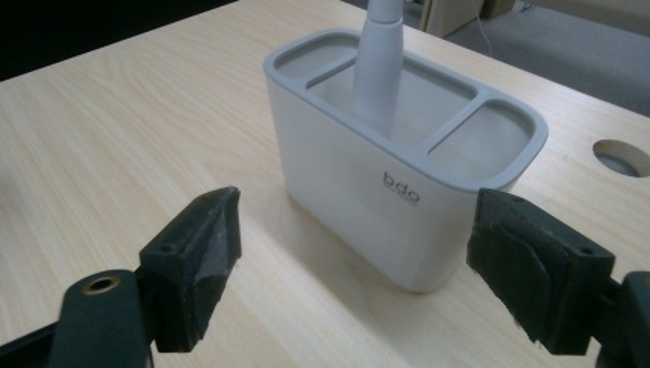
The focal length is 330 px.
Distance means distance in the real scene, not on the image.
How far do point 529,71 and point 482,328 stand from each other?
190.4cm

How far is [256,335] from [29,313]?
146 millimetres

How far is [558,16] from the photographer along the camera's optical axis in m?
2.116

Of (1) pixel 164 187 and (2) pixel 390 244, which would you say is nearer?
(2) pixel 390 244

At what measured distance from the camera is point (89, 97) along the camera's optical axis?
1.177 ft

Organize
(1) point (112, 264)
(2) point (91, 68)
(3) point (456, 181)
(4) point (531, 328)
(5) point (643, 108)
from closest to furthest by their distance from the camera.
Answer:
(4) point (531, 328)
(3) point (456, 181)
(1) point (112, 264)
(2) point (91, 68)
(5) point (643, 108)

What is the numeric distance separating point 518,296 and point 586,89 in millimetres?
2009

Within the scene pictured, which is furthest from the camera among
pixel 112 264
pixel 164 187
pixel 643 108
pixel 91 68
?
pixel 643 108

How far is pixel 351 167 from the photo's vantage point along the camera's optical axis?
0.175 meters

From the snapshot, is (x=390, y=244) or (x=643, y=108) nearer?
(x=390, y=244)

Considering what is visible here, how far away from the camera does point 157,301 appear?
6.5 cm

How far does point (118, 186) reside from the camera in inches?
10.93

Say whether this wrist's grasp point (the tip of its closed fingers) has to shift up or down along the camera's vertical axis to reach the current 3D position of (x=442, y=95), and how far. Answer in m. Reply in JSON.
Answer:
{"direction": "up", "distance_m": 0.058}

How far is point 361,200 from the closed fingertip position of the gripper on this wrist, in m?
0.077

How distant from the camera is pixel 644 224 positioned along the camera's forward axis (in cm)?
25.6

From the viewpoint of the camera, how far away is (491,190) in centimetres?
9.2

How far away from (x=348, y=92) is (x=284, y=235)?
0.371 feet

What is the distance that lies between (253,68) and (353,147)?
0.922 feet

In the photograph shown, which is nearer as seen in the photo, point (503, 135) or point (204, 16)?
point (503, 135)

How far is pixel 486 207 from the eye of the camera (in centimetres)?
9.1

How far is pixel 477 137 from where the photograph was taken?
0.606 ft

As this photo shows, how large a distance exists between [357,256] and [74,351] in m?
0.202

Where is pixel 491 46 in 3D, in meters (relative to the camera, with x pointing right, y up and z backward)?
(0.940, 0.772, -1.866)

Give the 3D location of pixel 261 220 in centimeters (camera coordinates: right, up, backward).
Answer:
(-4.9, -2.8, -25.7)

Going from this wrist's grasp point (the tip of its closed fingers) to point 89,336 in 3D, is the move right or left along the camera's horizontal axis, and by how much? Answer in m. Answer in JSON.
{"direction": "left", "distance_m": 0.044}

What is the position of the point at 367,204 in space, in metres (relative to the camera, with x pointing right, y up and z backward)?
(0.024, -0.012, -0.185)

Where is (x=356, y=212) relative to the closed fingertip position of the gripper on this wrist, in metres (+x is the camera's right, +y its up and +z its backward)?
(0.010, -0.011, -0.088)
